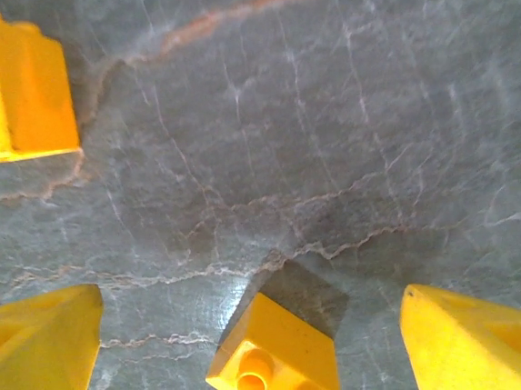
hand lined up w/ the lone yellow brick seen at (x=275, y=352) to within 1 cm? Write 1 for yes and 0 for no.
0
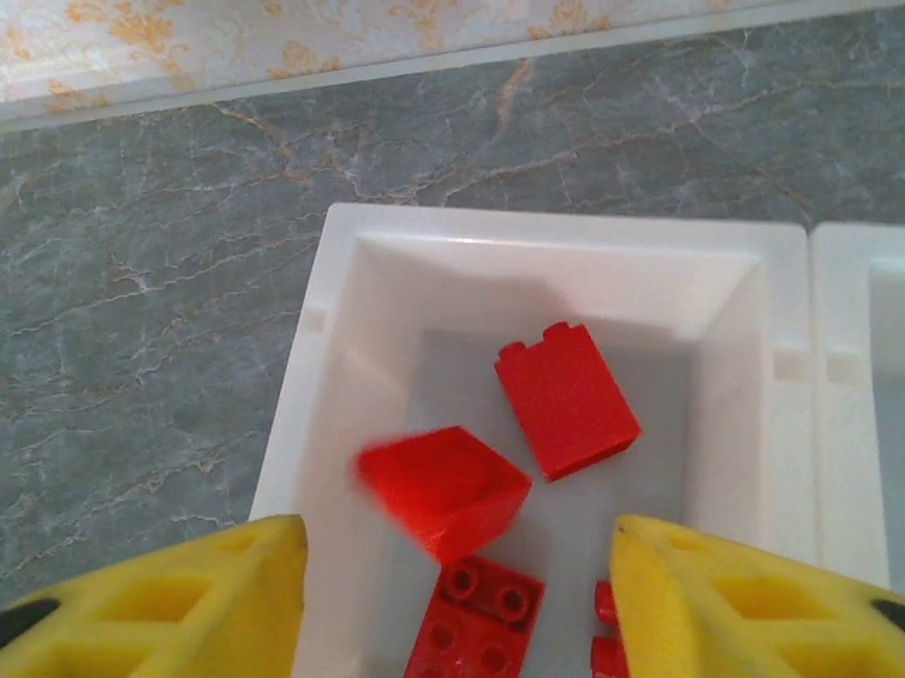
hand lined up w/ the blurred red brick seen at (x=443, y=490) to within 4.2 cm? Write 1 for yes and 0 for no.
1
